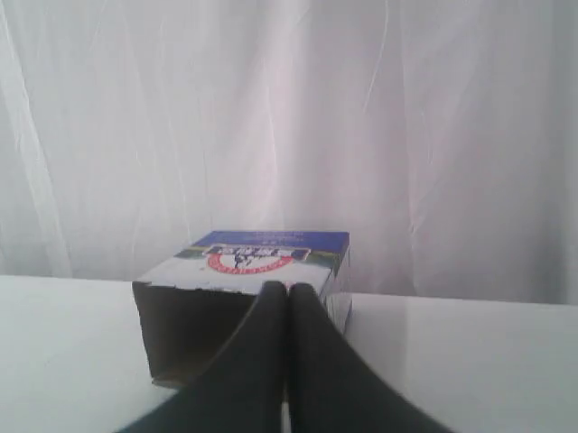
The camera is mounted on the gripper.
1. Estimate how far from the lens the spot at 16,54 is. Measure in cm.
The camera is 96.4 cm from the spot at 16,54.
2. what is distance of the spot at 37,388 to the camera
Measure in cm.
Looks like 60.0 cm.
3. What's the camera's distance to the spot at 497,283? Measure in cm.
About 79.6 cm.
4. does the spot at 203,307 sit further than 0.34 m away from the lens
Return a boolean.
True
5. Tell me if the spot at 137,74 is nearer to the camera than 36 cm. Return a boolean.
False
